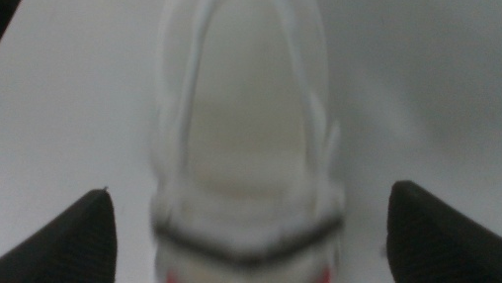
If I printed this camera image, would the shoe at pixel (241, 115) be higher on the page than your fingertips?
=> yes
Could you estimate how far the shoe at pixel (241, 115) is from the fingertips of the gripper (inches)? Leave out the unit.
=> 1.6
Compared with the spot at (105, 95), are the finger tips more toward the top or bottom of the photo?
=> bottom
